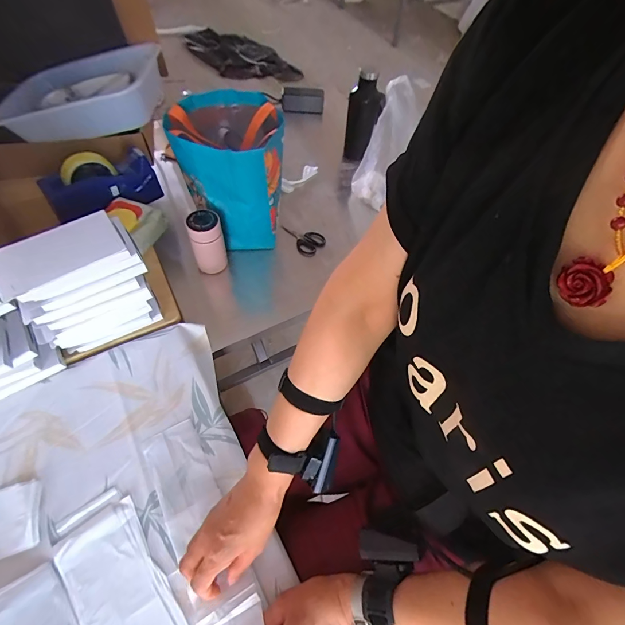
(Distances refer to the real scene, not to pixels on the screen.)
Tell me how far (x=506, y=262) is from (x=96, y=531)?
0.560 m

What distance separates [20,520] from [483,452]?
563 millimetres

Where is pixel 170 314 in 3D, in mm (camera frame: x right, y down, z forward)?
(-260, 4, 644)

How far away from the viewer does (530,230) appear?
194 mm

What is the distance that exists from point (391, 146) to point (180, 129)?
0.495 m

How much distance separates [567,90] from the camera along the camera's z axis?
181mm

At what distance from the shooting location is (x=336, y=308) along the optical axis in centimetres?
36.3

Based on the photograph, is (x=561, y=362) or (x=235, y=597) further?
(x=235, y=597)

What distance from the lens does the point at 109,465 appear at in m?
0.506

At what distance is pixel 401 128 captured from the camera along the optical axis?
85.1cm

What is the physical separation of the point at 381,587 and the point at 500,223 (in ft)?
1.228

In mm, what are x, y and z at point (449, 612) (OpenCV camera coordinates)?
(123, 269, 316)

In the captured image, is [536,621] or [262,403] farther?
[262,403]

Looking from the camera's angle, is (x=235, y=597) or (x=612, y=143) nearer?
(x=612, y=143)

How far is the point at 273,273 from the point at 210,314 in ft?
0.561

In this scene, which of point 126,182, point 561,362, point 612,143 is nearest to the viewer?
point 612,143

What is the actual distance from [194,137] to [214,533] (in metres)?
0.678

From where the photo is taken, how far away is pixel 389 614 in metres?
0.350

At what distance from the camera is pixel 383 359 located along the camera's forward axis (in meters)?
0.402

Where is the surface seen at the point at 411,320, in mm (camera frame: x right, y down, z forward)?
(80, 7, 284)

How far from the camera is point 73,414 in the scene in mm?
544

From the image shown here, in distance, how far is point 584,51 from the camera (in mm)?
176

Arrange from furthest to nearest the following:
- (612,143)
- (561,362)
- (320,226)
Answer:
(320,226) > (561,362) > (612,143)
